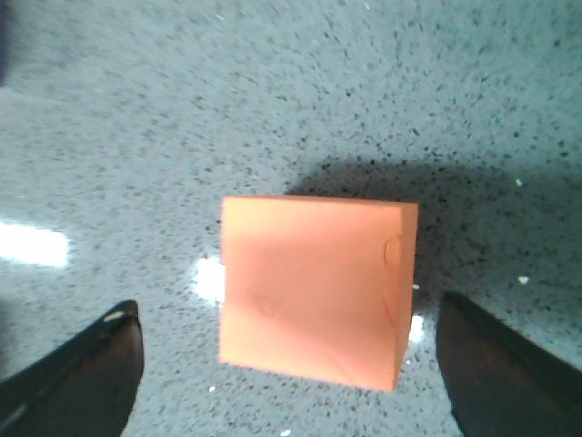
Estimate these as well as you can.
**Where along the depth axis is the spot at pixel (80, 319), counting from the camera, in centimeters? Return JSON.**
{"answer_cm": 25}

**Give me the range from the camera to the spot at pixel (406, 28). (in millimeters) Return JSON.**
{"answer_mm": 191}

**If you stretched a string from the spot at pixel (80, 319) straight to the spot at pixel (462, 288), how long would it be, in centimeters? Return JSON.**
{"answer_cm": 20}

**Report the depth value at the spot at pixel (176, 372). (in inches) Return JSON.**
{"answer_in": 9}

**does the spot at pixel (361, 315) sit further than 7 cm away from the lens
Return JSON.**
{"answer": true}

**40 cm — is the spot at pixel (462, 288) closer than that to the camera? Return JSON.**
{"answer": true}

